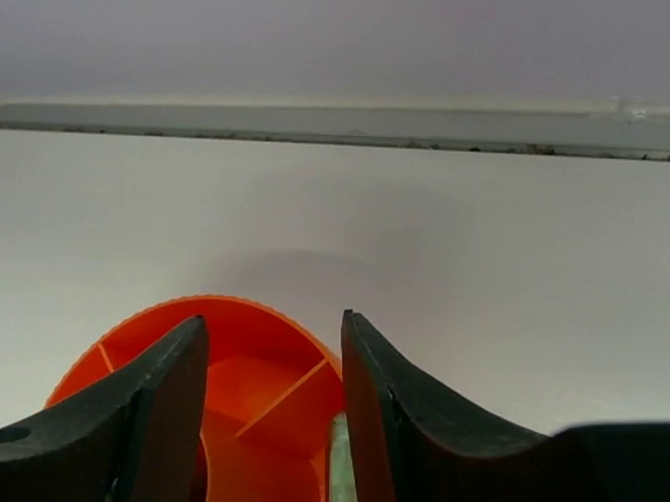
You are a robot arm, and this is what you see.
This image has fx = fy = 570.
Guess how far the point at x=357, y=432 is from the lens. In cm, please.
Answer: It's 9.9 cm away.
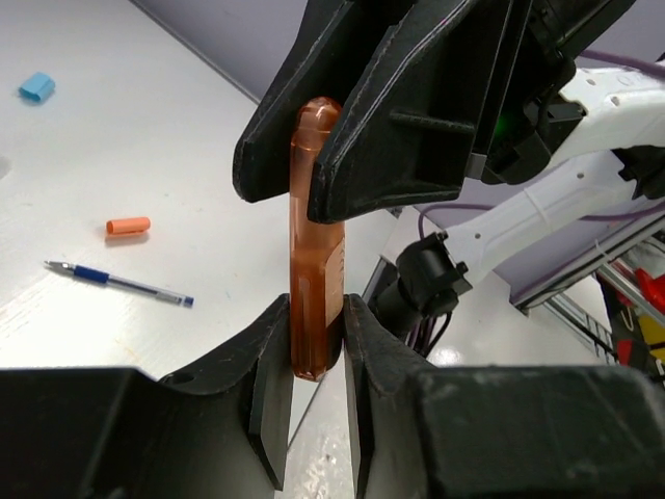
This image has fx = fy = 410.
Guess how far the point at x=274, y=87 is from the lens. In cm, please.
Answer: It's 10.3 cm away.
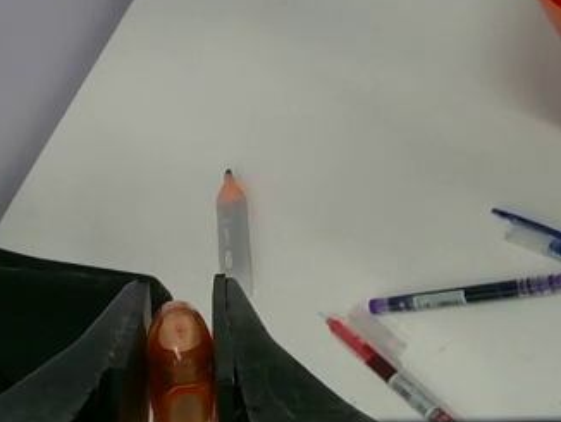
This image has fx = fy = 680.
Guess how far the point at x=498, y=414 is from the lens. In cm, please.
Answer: It's 36.0 cm away.
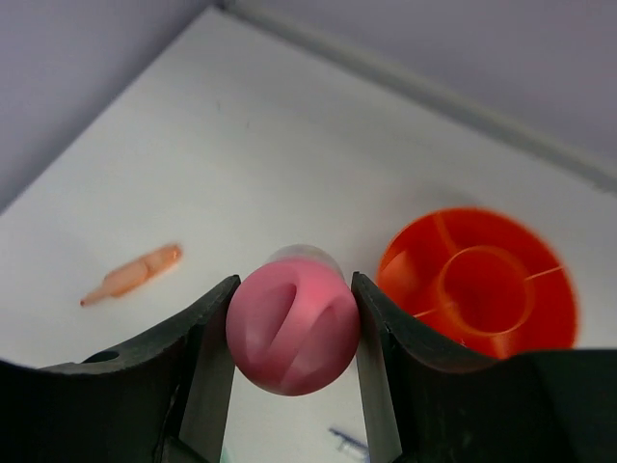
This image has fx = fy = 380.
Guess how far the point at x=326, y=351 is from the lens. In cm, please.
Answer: It's 11.0 cm away.
